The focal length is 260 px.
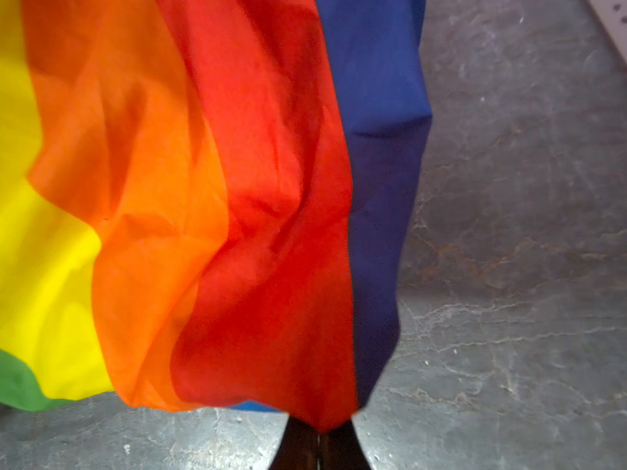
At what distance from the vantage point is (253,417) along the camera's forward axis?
17.3cm

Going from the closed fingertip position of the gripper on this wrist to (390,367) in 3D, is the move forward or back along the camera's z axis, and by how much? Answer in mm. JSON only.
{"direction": "forward", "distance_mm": 70}

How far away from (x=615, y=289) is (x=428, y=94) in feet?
0.520

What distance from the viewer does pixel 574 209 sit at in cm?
16.3

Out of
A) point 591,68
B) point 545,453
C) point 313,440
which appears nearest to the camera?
point 313,440

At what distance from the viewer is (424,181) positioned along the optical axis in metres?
0.177

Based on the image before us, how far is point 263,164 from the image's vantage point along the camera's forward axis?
0.535 feet

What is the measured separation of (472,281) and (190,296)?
17.4 centimetres

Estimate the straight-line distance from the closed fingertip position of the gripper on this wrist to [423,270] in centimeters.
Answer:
10.7

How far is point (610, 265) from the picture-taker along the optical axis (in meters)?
0.157

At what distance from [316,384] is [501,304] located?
13.9 centimetres

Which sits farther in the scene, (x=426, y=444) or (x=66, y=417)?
(x=66, y=417)

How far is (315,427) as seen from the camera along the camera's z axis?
0.217 feet

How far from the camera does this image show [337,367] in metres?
0.104

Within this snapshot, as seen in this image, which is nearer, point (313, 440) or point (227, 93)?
point (313, 440)

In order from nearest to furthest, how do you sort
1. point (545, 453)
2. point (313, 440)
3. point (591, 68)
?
point (313, 440)
point (545, 453)
point (591, 68)

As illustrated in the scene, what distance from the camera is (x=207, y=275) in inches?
6.26

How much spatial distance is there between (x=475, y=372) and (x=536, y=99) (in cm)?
17.1

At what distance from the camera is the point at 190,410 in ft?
0.547

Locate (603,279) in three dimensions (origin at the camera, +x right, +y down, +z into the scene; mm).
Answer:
(172, 24, 156)

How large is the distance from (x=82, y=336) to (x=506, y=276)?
0.266 metres

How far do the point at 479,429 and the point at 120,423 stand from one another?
231mm

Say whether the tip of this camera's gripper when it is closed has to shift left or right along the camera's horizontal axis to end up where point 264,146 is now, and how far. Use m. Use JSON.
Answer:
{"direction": "left", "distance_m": 0.030}

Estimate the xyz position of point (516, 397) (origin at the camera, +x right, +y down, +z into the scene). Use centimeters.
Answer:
(11.8, 8.8, 15.5)

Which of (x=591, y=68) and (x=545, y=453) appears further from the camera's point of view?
(x=591, y=68)

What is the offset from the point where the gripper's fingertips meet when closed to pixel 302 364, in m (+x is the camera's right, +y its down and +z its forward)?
(-0.004, 0.002, 0.015)

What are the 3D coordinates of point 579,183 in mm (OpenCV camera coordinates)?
(167, -30, 164)
